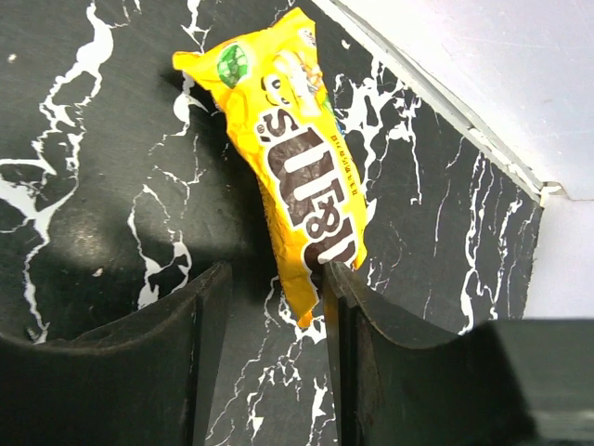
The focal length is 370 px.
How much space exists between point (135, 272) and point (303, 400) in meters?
0.106

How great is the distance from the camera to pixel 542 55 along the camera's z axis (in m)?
0.220

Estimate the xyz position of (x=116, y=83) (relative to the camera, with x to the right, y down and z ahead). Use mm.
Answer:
(-63, -50, 126)

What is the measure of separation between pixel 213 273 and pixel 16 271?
0.060 meters

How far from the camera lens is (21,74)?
0.111 metres

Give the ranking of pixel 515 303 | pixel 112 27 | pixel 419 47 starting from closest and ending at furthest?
1. pixel 112 27
2. pixel 419 47
3. pixel 515 303

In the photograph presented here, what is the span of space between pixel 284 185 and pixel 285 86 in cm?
3.4

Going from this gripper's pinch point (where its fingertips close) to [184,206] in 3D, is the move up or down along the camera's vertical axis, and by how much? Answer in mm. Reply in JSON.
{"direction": "up", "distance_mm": 24}

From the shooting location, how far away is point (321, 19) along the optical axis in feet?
0.590

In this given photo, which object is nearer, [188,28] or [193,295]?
[193,295]

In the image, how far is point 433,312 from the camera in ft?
0.816

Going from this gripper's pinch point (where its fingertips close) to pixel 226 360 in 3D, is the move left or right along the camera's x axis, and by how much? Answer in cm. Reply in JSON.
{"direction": "left", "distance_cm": 2.2}

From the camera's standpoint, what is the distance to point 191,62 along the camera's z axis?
0.404ft

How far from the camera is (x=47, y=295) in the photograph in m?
0.117

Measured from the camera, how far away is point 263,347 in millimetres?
167

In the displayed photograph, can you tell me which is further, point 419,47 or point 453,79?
point 453,79

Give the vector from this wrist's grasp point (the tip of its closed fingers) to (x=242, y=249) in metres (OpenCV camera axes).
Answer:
(-0.016, -0.007, 0.009)

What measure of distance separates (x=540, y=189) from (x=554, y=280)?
96 millimetres

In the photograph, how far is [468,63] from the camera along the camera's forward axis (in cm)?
23.9

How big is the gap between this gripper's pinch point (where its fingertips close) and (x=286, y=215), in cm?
2.7

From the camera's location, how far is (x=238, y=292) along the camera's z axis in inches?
6.25

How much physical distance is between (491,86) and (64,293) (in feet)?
0.923

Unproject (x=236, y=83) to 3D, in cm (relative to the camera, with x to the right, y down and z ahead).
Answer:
(-2.1, -4.8, 12.2)

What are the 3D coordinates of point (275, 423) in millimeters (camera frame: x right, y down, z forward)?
(-11, 94, 173)

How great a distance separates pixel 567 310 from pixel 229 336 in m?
0.355

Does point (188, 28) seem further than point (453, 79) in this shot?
No

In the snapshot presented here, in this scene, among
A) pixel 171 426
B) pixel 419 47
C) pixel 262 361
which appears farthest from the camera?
pixel 419 47
